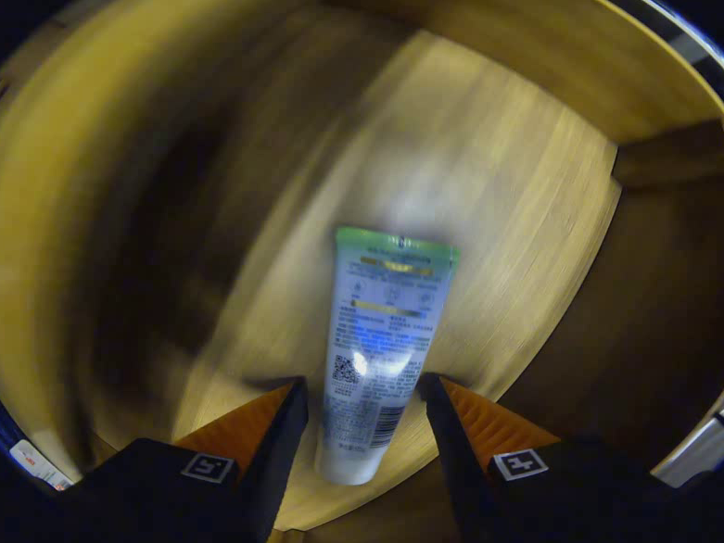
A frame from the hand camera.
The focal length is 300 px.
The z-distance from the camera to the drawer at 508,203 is 5.2 in.
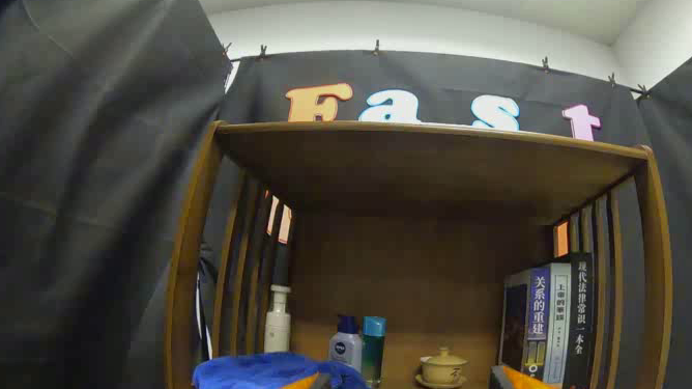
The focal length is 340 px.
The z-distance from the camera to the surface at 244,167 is 21.5 in.
